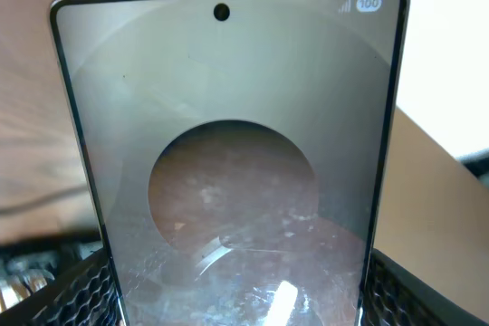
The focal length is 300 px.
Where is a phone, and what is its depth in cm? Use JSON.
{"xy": [232, 91], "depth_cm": 7.1}
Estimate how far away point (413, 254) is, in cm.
80.3
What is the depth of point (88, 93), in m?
0.071
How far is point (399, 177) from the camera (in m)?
0.845
